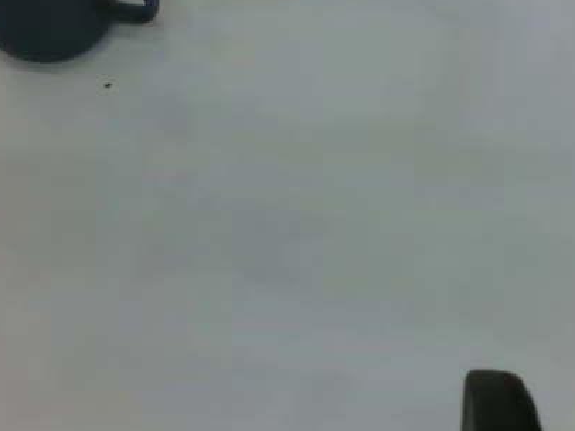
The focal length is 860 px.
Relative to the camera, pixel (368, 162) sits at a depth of 55.4cm.
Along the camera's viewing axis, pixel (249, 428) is 47.4cm out.
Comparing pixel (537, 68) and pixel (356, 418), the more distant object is pixel (537, 68).
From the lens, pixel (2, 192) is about 55.4cm away.
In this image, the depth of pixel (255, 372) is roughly 48.9cm.
